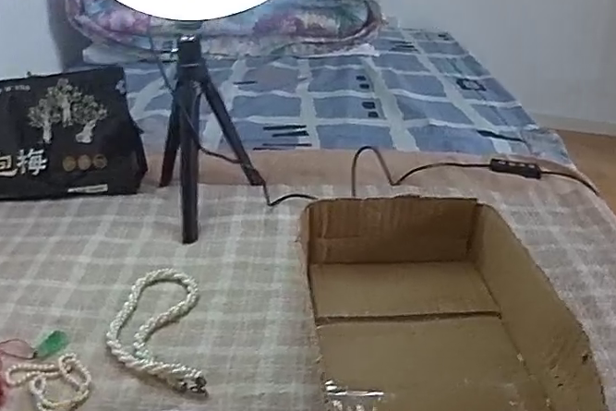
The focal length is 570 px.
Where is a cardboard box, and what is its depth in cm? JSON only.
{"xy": [455, 367], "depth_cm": 39.6}
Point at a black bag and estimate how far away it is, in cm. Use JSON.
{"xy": [25, 138], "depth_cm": 58.4}
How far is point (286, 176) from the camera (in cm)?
65.5
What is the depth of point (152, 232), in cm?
55.5
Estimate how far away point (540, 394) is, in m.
0.365
